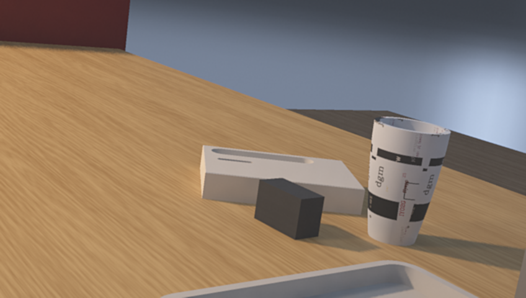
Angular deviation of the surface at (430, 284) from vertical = 0 deg
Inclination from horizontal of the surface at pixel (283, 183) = 0 deg
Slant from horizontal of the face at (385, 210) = 81 deg
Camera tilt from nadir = 77 deg
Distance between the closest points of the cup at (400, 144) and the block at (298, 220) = 3 cm
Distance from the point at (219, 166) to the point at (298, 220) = 9 cm
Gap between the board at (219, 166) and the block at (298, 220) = 2 cm
